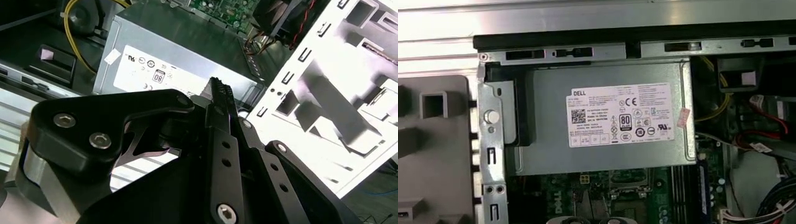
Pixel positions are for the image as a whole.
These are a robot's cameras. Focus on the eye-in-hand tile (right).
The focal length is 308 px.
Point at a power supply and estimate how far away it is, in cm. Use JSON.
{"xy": [606, 123], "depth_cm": 22.5}
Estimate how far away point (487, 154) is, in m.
0.209
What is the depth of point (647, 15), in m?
0.391
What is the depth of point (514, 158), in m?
0.222
